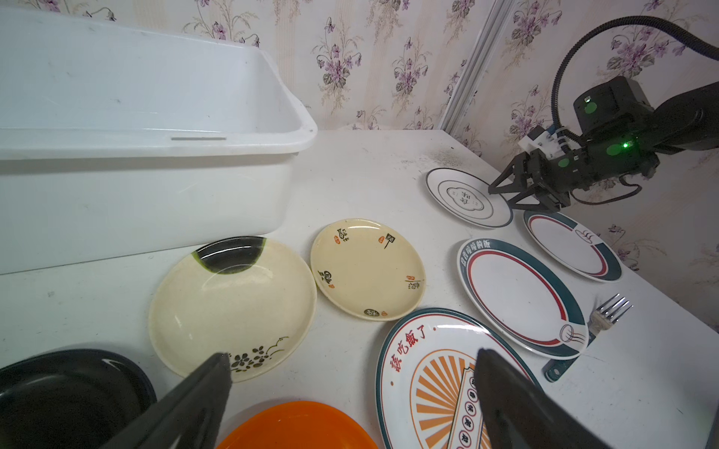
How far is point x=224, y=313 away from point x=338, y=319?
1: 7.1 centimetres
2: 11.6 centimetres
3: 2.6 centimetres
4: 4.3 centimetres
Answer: 2
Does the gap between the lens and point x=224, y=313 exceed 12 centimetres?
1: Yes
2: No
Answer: 1
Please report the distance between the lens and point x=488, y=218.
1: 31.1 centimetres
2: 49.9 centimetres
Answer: 2
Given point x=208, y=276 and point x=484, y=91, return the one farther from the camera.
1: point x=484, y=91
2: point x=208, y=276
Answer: 1
